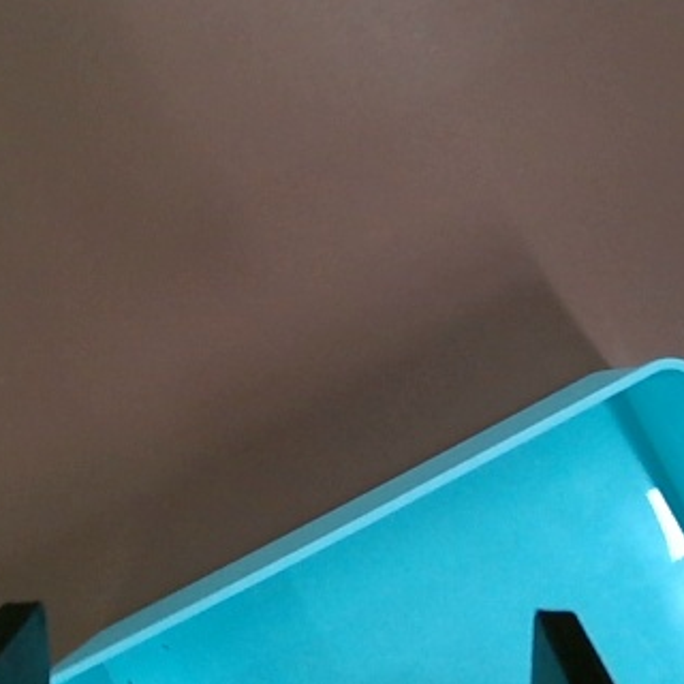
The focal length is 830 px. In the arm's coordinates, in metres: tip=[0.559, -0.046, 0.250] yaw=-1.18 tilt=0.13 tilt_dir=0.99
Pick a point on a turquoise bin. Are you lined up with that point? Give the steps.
Turquoise bin: at (614, 505)
Where the gripper would land: (363, 442)
Error right in the picture ≈ 0.124 m
Error up in the picture ≈ -0.032 m
Picture right, in the arm's axes = (cos(yaw), sin(yaw)) = (cos(-1.18), sin(-1.18)) = (0.381, -0.925)
Picture up, in the arm's axes = (-sin(yaw), cos(yaw)) = (0.925, 0.381)
Move = error right × picture right + error up × picture up = 0.124 × (0.381, -0.925) + (-0.032) × (0.925, 0.381) = (0.018, -0.127) m
New position = tip + move = (0.559, -0.046) + (0.018, -0.127) = (0.577, -0.173) m
Distance to move = √(0.018² + (-0.127)²) = 0.128 m
Lined up (within 0.02 m)? 0.128 ≥ 0.02, so no
